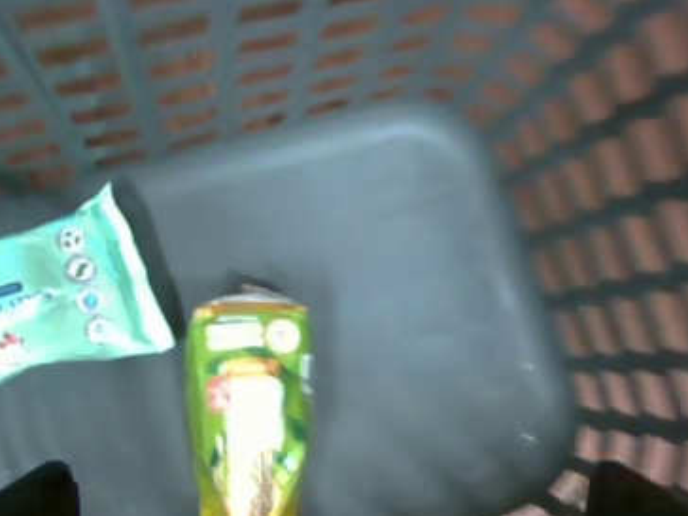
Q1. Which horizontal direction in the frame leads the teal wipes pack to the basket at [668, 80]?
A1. right

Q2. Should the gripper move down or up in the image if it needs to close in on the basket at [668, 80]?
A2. up

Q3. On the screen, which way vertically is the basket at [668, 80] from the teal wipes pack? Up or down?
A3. up

